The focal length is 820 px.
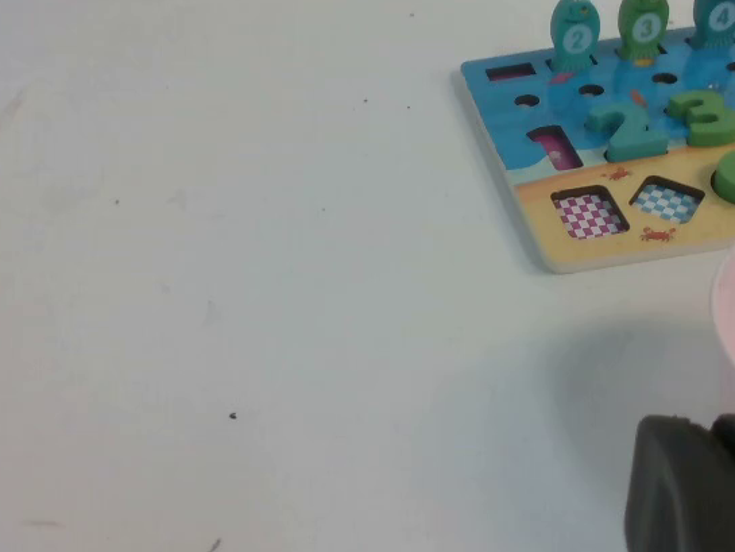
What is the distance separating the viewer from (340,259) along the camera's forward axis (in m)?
0.35

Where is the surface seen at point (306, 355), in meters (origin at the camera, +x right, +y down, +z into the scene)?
(-0.023, 0.030, 0.308)

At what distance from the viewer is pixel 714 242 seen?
32.2cm

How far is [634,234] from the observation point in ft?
1.08

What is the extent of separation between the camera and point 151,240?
0.38 m

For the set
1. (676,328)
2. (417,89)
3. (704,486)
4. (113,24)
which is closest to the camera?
(704,486)

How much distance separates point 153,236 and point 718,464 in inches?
12.52

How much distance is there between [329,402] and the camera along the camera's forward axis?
0.948 ft

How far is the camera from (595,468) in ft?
0.83

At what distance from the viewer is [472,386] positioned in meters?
0.29

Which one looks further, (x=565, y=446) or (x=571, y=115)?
(x=571, y=115)

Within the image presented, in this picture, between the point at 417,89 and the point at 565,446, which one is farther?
the point at 417,89

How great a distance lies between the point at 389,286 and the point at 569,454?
0.10m

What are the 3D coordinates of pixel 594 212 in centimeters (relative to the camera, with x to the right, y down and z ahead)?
(9.5, -2.7, 34.3)

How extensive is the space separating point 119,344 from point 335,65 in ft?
0.76

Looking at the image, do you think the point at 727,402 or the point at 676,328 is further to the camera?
the point at 676,328

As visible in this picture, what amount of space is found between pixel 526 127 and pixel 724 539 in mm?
338

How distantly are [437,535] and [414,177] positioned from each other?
19.0 cm

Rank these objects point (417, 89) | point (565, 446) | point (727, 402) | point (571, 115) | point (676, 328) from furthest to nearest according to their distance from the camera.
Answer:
point (417, 89)
point (571, 115)
point (676, 328)
point (565, 446)
point (727, 402)

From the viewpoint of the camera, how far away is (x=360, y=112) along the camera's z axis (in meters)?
0.44

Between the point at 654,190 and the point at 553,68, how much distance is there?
0.12m

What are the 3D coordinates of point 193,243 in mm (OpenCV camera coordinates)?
(-78, -14, 370)

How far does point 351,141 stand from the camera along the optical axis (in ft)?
1.38
